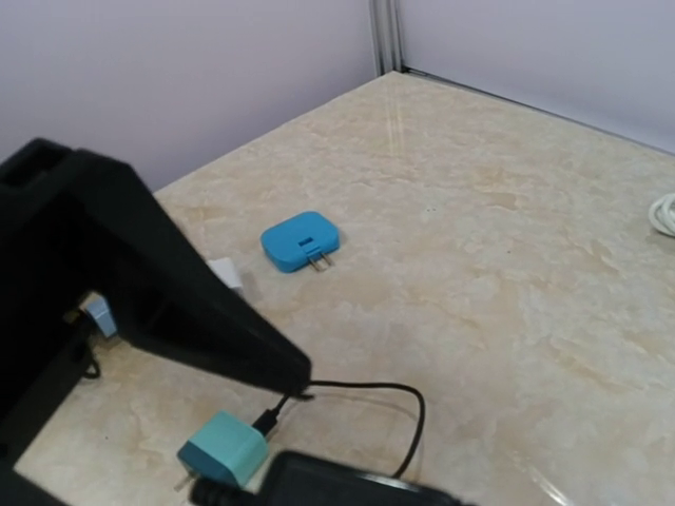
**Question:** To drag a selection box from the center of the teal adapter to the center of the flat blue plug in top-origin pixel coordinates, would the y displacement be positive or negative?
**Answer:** negative

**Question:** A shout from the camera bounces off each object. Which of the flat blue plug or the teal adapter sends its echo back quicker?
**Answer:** the teal adapter

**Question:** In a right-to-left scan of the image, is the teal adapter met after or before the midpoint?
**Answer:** after

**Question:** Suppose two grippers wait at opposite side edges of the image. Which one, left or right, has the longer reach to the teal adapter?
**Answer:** right

